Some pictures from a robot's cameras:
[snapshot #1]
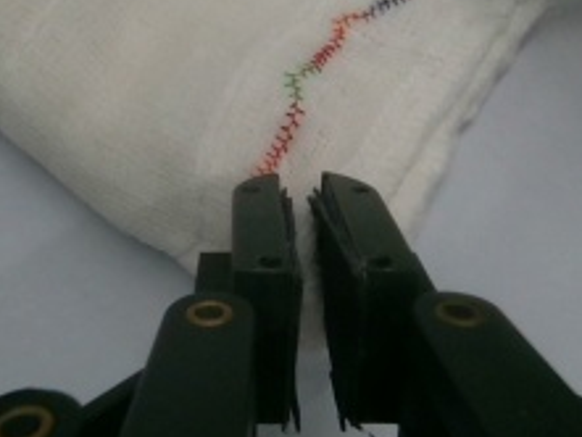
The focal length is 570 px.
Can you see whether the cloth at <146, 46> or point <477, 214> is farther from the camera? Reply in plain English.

Probably point <477, 214>.

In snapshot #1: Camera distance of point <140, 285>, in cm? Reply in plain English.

About 11.7 centimeters from the camera.

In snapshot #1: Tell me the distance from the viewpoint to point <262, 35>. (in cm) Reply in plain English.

About 10.8 centimeters.

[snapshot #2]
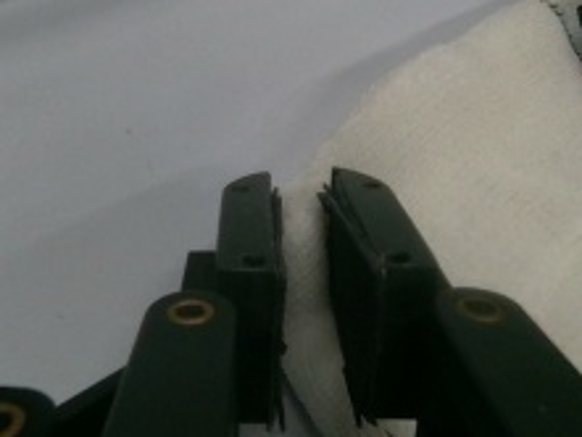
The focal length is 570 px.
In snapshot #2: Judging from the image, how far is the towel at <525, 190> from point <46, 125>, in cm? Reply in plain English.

Estimated: 9.3 centimeters.

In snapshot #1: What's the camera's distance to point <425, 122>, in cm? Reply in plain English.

About 11.8 centimeters.

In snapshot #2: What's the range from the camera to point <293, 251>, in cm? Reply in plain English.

Around 8.9 centimeters.

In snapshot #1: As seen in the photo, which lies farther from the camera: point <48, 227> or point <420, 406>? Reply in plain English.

Point <48, 227> is farther.

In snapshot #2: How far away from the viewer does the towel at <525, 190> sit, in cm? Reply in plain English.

10.1 centimeters from the camera.

